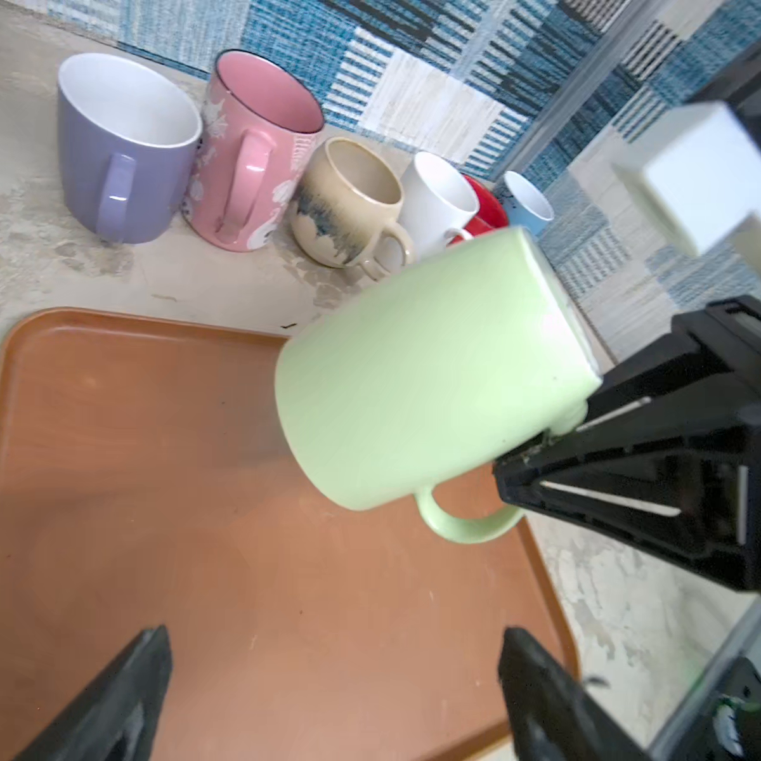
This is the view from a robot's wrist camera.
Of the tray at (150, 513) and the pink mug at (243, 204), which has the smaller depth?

the tray

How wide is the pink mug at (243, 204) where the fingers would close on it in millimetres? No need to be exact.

75 mm

